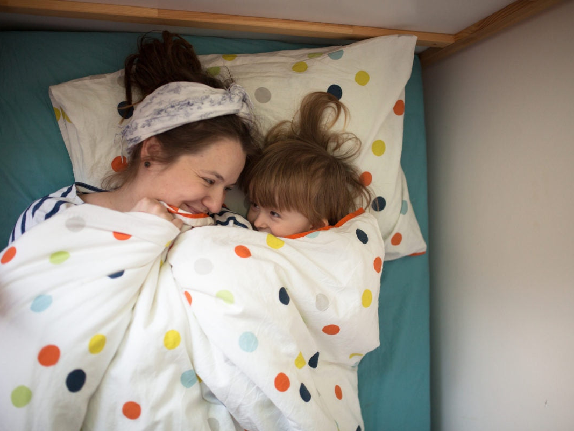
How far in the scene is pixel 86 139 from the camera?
98 centimetres

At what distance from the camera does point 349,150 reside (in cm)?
112

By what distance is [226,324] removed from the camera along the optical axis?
785mm

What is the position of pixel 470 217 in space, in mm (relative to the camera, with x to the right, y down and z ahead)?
(530, 5, 1249)

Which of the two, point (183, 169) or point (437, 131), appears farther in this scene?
point (437, 131)

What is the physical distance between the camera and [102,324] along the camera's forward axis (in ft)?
2.41

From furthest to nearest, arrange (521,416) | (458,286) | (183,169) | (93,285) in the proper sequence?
(458,286) > (521,416) > (183,169) > (93,285)

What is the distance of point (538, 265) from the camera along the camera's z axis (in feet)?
3.42

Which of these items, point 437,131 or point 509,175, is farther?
point 437,131

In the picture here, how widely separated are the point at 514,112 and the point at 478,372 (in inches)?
28.4

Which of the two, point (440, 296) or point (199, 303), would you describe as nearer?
point (199, 303)

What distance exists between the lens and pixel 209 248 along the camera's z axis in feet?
2.76

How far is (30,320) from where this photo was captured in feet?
2.30

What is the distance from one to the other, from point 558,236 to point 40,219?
1.13 meters

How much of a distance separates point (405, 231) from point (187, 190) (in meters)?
0.61

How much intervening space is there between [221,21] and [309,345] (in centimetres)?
77

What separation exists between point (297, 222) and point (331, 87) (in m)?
0.36

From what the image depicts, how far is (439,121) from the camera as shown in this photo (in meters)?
1.36

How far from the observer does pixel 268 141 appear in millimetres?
1089

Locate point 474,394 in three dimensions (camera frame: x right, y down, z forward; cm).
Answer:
(54, 51, 124)

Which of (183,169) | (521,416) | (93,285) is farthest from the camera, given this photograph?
(521,416)

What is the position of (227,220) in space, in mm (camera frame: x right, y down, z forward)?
(-140, 12, 1023)

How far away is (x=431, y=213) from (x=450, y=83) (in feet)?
1.33
